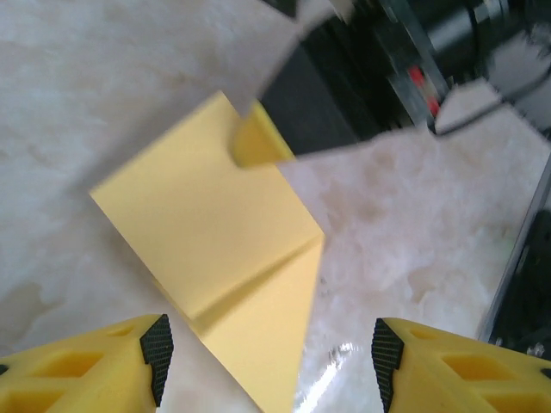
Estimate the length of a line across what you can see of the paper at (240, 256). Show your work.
Physical size ≈ 14.8 cm
Endpoints: (155, 143), (303, 340)
Apparent size = √((303 - 155)² + (340 - 143)²) = 246 px
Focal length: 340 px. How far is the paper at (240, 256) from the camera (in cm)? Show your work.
Distance = focal length · physical size / apparent size = 340 · 14.8 / 246 = 20.5 cm
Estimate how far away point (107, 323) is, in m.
0.21
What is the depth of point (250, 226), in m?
0.20
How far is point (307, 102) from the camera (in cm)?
16.3
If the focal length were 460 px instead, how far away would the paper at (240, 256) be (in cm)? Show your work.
Distance = focal length · physical size / apparent size = 460 · 14.8 / 246 = 27.7 cm
